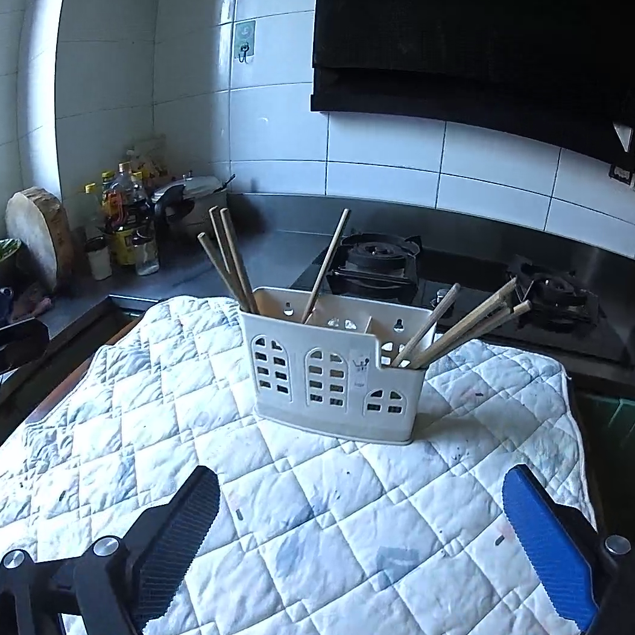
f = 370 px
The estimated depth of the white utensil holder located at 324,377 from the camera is 0.371 metres.
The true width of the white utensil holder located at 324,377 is 0.183 metres.
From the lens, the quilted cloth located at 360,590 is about 0.278 metres away.
